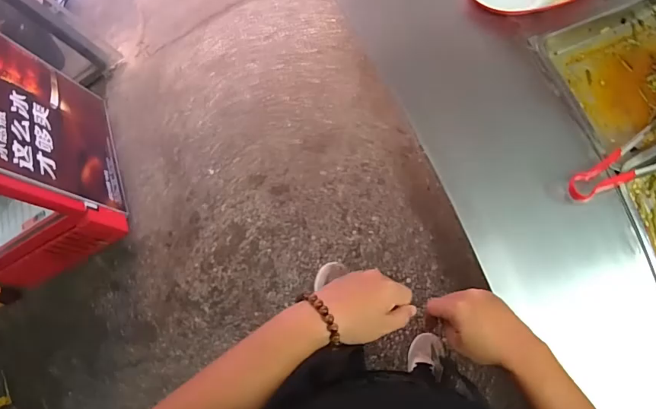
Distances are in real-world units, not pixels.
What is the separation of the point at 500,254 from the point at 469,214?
7.4 centimetres

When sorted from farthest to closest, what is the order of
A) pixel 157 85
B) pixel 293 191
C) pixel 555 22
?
pixel 157 85, pixel 293 191, pixel 555 22

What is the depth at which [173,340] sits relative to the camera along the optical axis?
1.531 metres

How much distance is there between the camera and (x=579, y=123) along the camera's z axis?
657mm

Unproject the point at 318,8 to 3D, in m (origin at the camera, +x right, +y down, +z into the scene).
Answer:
(-0.024, -0.768, 1.719)

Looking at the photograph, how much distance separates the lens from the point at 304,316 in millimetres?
454

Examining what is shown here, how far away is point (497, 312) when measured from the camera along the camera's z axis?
471mm

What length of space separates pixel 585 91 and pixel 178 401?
0.760 m

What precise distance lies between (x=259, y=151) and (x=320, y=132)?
0.222 m

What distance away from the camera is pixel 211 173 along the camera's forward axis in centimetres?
162.8

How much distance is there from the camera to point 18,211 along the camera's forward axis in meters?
1.384

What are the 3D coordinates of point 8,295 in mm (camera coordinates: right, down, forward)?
(-1447, 401, 1737)

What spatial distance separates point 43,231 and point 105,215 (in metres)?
0.232

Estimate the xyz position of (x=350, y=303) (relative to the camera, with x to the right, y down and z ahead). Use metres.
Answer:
(0.023, 0.099, 0.460)

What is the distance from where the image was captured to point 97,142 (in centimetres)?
162.1

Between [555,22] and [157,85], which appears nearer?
[555,22]

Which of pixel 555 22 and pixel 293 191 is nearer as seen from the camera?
pixel 555 22

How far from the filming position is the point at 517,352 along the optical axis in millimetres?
441

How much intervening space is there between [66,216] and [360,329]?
1267 mm

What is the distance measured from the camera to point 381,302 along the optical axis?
18.54 inches

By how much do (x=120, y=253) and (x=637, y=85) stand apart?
68.02 inches

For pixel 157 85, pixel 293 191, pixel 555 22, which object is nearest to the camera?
pixel 555 22
